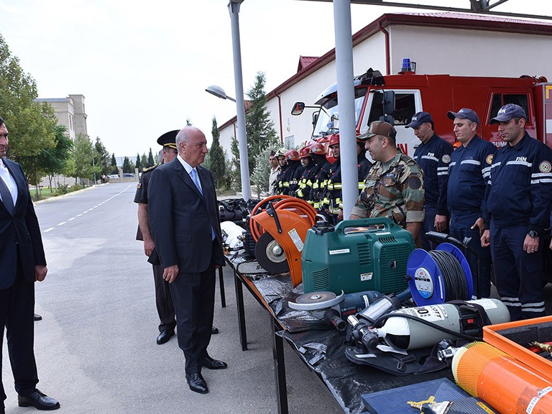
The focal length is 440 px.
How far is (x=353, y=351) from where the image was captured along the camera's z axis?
197 cm

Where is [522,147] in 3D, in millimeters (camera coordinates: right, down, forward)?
(1971, -473, 3446)

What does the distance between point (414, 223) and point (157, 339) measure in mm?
2894

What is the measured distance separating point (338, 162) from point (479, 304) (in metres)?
4.13

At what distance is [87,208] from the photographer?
2242 cm

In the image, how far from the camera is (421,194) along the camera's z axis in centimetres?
338

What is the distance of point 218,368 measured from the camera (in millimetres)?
3876

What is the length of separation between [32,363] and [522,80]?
8.02 metres

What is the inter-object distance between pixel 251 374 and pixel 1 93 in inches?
1200

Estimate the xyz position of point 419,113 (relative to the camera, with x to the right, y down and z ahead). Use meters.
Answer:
(1.65, -1.07, 5.02)

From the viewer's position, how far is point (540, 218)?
328 centimetres

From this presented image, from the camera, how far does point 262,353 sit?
4139 millimetres

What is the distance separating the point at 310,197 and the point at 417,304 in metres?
4.15

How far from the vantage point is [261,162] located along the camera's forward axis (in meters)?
17.9

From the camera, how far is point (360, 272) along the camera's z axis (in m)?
2.67

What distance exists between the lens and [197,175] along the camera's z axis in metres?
3.61

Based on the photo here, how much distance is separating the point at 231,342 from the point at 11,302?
6.43 ft

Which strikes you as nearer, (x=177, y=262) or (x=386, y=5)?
(x=177, y=262)

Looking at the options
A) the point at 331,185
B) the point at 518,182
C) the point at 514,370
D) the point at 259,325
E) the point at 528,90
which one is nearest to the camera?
the point at 514,370

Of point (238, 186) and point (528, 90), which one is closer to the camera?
point (528, 90)

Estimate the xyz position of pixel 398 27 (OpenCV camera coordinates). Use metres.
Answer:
(3.35, -4.90, 11.99)

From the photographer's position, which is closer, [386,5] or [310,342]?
[310,342]

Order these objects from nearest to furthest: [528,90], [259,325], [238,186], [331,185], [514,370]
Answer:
[514,370]
[259,325]
[331,185]
[528,90]
[238,186]
